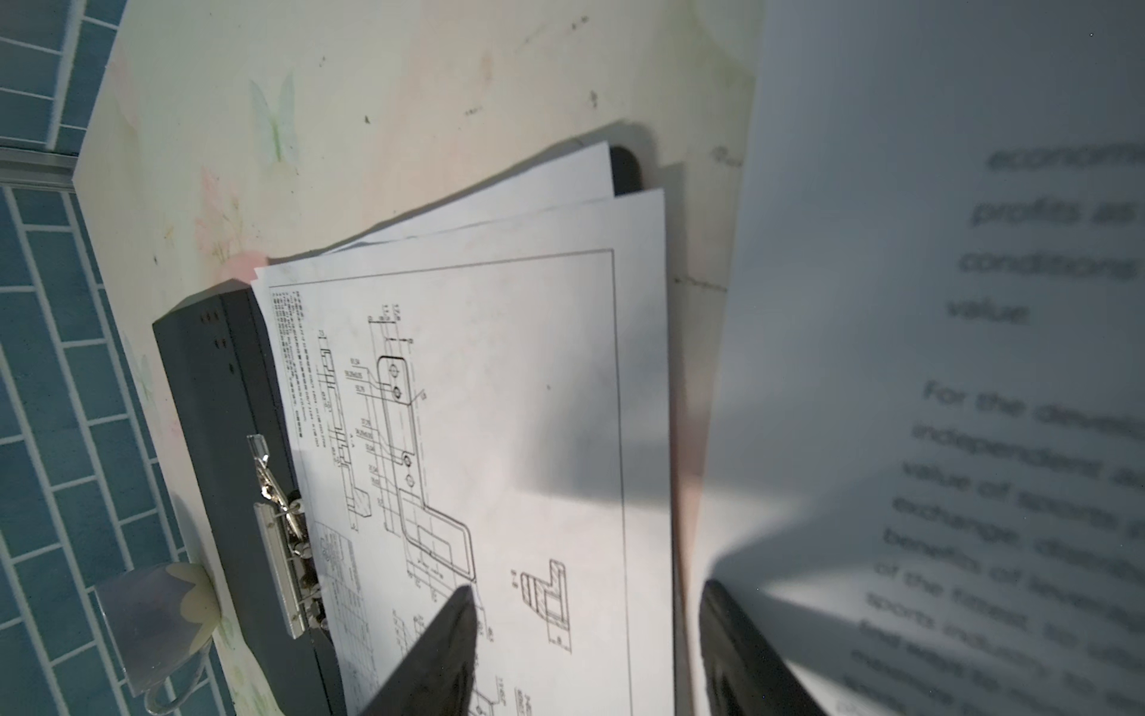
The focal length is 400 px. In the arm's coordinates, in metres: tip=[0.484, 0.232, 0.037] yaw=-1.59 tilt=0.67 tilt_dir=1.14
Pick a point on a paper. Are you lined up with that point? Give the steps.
Paper: pixel (920, 538)
Spot straight below the gripper: (610, 563)
Offset right in the picture ≈ 0.059 m
Offset up in the picture ≈ 0.029 m
Picture right, in the arm's axes = (cos(yaw), sin(yaw)) = (cos(-1.59), sin(-1.59)) = (-0.019, -1.000)
Picture up, in the arm's axes = (-sin(yaw), cos(yaw)) = (1.000, -0.019)
Move = offset right · picture right + offset up · picture up = 0.059 · (-0.019, -1.000) + 0.029 · (1.000, -0.019) = (0.028, -0.060) m
Goal = tip + move = (0.484, 0.232) + (0.028, -0.060) = (0.512, 0.172) m
Length of the move = √(0.028² + (-0.060)²) = 0.066 m
Lined up (within 0.02 m)? 0.066 ≥ 0.02, so no
